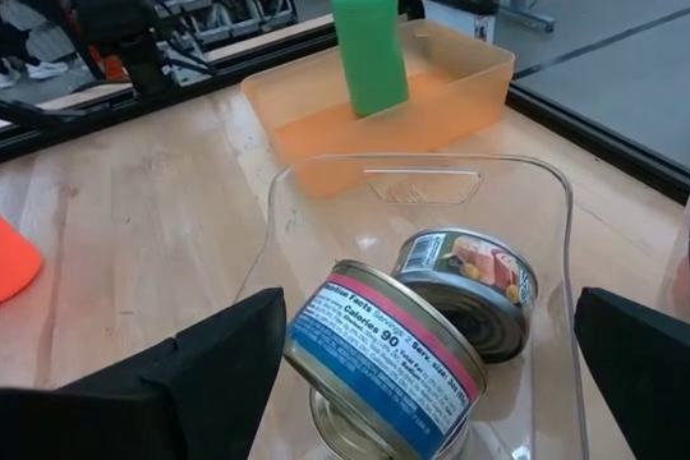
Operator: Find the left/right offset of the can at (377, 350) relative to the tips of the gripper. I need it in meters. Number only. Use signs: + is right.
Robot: -0.015
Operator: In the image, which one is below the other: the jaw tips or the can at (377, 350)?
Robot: The can at (377, 350)
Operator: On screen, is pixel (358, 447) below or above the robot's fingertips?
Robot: Below
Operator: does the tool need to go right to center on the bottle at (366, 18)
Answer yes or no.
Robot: No
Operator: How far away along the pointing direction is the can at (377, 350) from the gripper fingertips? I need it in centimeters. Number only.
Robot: 2.5
